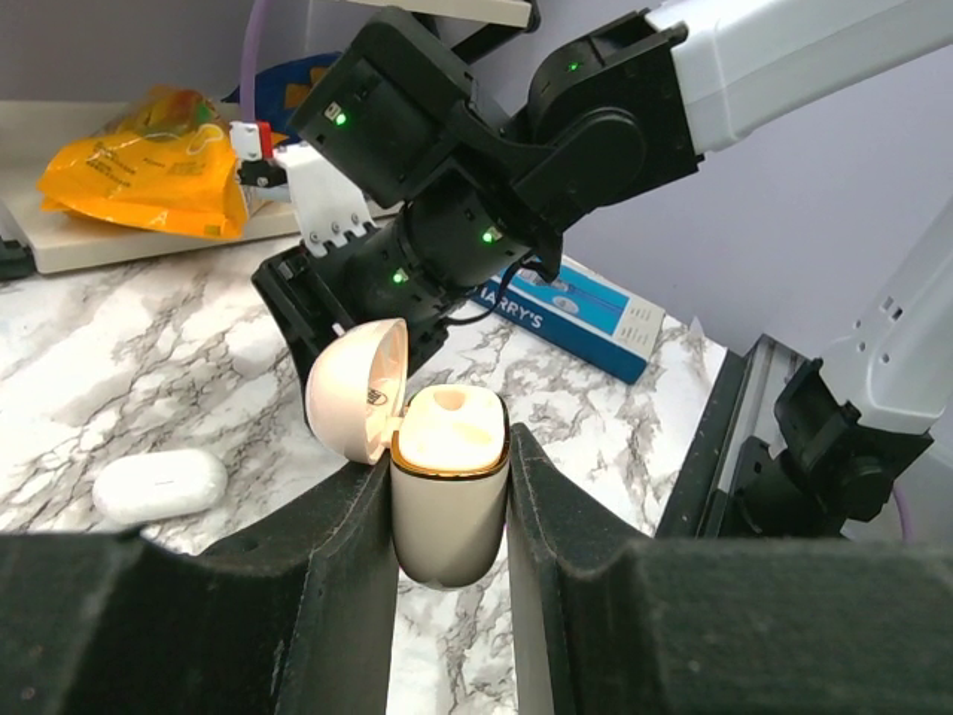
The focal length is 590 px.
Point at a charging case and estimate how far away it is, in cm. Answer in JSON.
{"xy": [444, 438], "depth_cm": 11.1}
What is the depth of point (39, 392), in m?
0.362
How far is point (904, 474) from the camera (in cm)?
58.3
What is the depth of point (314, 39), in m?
0.806
